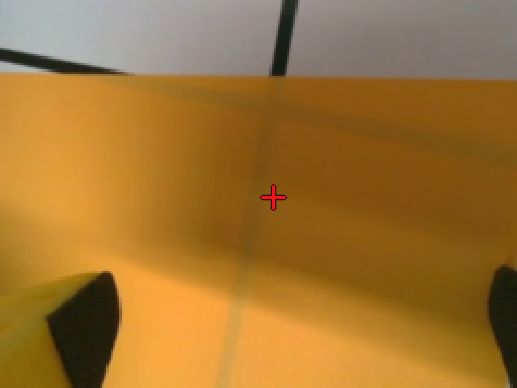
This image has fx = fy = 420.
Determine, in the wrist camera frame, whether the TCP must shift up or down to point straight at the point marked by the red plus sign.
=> It has to go up to point at the point marked by the red plus sign.
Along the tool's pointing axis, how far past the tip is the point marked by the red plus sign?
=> Roughly 2.2 cm.
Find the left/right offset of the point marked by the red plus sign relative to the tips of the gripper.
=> Looks like 0.7 cm to the left.
